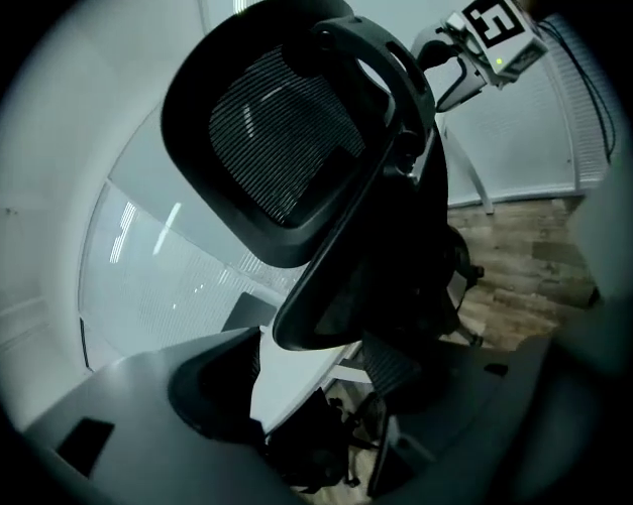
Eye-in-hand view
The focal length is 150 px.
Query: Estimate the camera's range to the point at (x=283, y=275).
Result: I'd estimate 92.7cm.
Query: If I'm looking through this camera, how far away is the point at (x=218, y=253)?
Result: The point at (x=218, y=253) sits about 80.8cm away.
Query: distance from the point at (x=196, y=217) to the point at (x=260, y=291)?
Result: Looks like 60.3cm.
